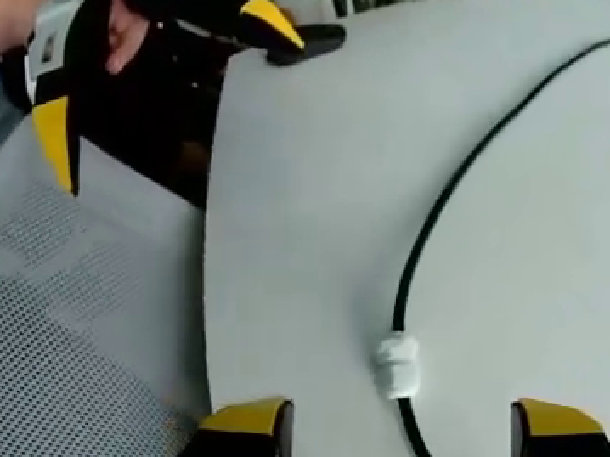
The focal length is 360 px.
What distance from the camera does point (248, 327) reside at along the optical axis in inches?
8.44

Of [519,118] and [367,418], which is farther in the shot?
[519,118]

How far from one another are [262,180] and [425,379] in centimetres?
19.5

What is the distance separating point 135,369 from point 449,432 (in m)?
0.20

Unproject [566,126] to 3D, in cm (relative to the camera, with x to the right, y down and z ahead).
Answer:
(20.4, -8.5, 22.3)

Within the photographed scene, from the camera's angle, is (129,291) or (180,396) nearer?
(180,396)

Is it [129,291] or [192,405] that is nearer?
[192,405]

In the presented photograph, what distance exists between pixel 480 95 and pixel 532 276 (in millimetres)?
179

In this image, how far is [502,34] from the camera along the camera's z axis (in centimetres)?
33.0

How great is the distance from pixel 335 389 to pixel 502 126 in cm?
22.3

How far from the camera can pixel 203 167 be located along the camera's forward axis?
24.51 inches

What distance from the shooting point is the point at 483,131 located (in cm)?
24.6

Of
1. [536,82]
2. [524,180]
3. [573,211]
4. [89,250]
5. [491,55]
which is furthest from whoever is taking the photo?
[491,55]

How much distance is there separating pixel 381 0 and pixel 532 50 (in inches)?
91.17

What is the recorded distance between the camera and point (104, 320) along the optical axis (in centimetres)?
22.0

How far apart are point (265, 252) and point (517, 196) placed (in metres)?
0.17

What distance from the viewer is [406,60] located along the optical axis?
13.35 inches

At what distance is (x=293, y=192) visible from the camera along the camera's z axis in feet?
0.88

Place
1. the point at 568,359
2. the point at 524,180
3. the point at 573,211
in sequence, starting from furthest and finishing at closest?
the point at 524,180, the point at 573,211, the point at 568,359

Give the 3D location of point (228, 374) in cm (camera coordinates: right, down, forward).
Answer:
(-4.9, 8.5, 20.0)

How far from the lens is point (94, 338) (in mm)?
208

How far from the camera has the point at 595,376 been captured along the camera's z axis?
0.13 metres

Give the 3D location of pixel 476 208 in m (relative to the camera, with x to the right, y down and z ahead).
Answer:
(0.108, -0.013, 0.209)
